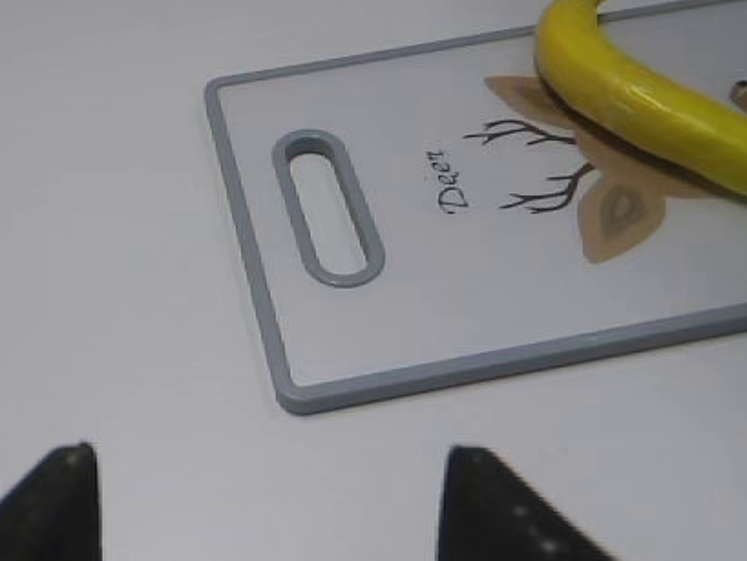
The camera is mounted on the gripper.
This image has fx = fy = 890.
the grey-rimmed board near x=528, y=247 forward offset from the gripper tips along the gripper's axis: 0.306 m.
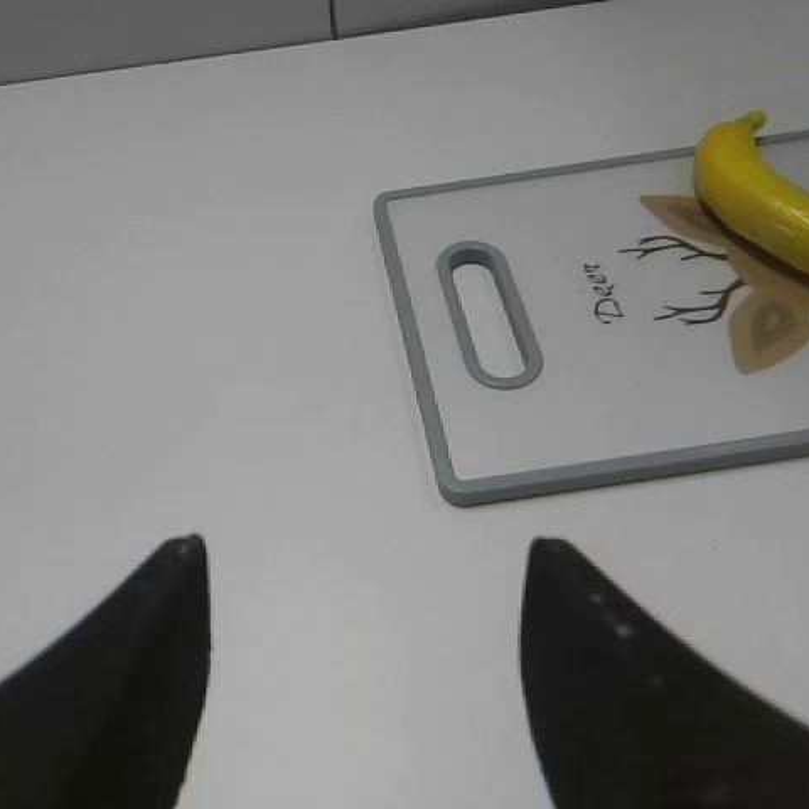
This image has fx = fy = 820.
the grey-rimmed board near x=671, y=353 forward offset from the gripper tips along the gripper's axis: 0.301 m.
